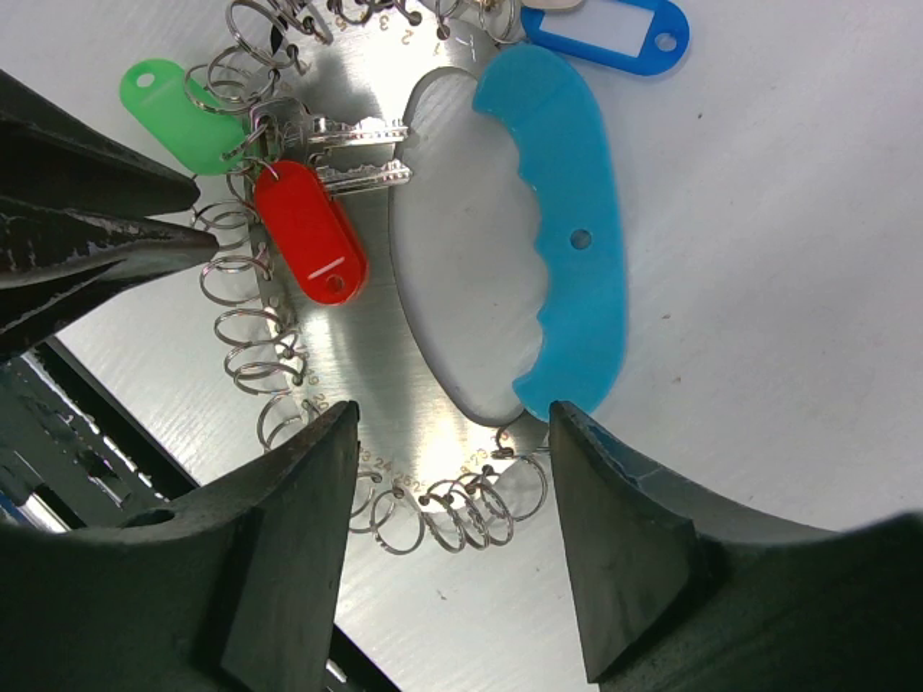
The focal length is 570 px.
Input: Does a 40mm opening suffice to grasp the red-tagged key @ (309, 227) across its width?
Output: Yep
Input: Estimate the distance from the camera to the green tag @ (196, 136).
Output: Around 177mm.
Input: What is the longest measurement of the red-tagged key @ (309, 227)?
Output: Roughly 49mm at its longest.
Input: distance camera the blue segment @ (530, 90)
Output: It's roughly 165mm from the lens.
